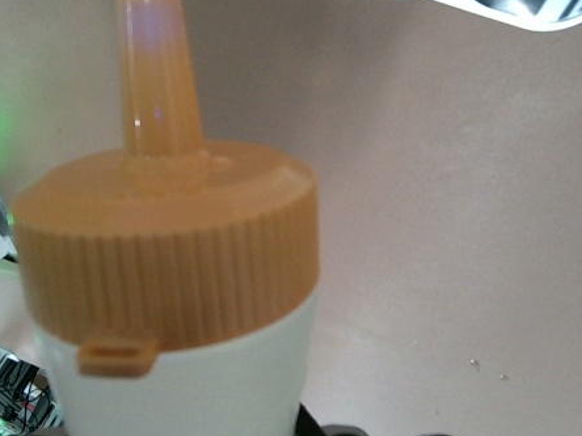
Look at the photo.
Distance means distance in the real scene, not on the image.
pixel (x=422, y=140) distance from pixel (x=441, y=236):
0.08 m.
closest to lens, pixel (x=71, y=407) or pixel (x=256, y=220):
Pixel (x=71, y=407).
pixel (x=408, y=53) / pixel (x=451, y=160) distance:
0.07 m.
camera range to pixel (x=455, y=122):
0.26 m.
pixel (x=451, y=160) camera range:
0.28 m.
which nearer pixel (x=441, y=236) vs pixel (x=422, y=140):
Pixel (x=422, y=140).
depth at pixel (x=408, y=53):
0.24 m.
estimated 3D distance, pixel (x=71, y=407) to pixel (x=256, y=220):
0.16 m.
